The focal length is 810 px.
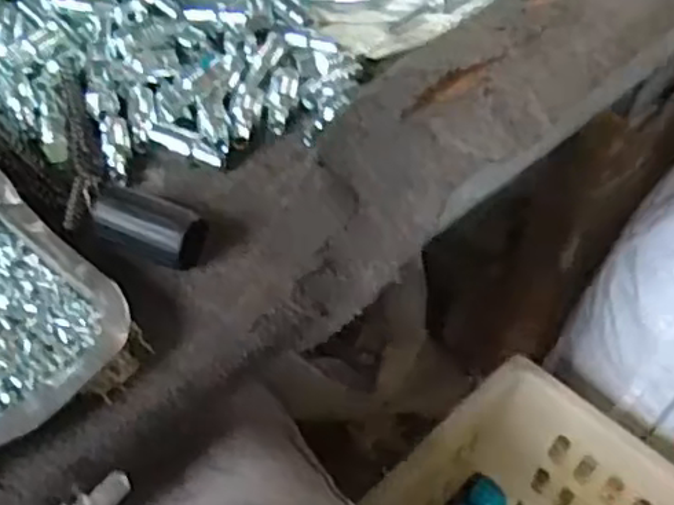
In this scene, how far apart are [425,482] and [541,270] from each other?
11.71 inches

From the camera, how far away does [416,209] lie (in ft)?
1.637

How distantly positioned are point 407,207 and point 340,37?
200 millimetres

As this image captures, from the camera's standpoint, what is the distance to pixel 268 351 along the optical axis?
1.515 ft

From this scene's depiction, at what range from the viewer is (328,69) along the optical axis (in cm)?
57.8

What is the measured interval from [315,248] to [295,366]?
1.377ft

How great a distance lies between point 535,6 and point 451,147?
0.165 m

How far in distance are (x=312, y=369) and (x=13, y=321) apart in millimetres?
518

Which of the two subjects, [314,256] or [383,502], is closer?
[314,256]

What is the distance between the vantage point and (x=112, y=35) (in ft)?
1.858

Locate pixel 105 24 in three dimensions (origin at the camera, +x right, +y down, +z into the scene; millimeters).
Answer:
(-166, -164, 567)

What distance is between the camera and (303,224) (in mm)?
492

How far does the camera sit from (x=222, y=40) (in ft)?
1.923

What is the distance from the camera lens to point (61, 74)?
536 millimetres

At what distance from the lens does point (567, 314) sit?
927mm

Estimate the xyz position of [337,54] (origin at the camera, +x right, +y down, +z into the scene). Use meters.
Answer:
(-0.002, -0.142, 0.595)

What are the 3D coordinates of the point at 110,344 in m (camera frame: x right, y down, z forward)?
(-0.114, 0.046, 0.393)

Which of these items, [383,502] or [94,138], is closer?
[94,138]

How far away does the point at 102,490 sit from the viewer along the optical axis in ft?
0.945

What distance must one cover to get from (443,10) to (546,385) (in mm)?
342
